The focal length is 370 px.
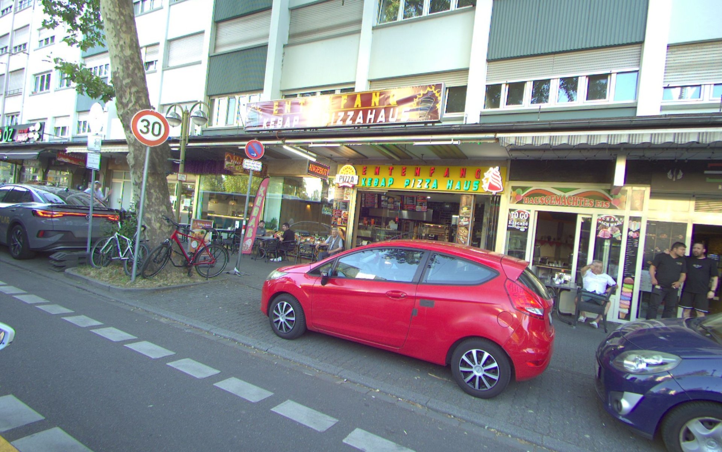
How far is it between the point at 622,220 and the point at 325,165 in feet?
24.6

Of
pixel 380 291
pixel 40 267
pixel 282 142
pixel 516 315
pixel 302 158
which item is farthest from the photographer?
pixel 302 158

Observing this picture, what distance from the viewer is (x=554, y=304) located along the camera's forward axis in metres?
3.98

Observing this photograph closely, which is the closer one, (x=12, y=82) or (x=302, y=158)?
(x=302, y=158)

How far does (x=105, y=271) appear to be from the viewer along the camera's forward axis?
23.5ft

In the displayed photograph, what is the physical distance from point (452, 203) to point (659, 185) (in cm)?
844

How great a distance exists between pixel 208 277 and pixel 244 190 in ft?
48.1

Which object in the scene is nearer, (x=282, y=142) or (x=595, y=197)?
(x=595, y=197)

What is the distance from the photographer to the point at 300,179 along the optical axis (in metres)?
13.8

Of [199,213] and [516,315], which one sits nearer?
[516,315]

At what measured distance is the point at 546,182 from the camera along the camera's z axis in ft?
28.6

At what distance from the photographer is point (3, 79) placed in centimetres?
2566

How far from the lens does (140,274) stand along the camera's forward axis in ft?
22.0

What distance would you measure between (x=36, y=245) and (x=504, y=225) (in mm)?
10404

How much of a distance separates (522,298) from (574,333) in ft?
12.6

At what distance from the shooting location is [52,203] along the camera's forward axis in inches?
314

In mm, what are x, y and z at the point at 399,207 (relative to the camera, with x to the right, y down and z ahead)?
(1389, -1048, 14131)

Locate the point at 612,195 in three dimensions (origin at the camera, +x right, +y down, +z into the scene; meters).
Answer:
(5.41, -0.84, 8.05)

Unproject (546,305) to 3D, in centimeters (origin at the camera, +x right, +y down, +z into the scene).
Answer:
(185, 67, 375)

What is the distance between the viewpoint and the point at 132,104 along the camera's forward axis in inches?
259

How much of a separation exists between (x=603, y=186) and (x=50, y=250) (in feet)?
39.4

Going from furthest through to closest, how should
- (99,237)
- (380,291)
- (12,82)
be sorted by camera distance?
(12,82) → (99,237) → (380,291)

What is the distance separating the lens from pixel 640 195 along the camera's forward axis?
25.6 ft
